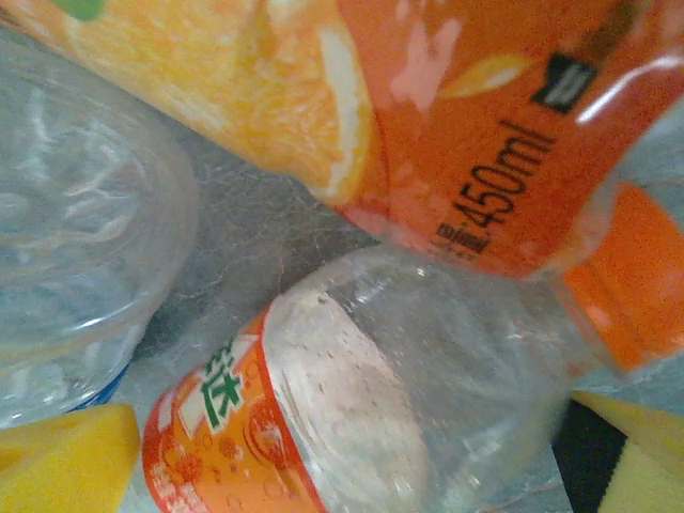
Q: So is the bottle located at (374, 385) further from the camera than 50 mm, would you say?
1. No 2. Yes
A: 2.
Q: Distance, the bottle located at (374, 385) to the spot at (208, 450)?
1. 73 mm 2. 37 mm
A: 2.
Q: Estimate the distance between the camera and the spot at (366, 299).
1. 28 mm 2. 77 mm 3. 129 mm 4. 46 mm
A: 2.
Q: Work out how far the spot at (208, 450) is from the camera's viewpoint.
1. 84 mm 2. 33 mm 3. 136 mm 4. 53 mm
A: 1.
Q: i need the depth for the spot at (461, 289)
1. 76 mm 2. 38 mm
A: 1.
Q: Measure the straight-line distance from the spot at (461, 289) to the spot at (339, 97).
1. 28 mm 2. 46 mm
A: 2.
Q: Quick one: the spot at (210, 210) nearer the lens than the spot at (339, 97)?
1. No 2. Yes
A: 1.
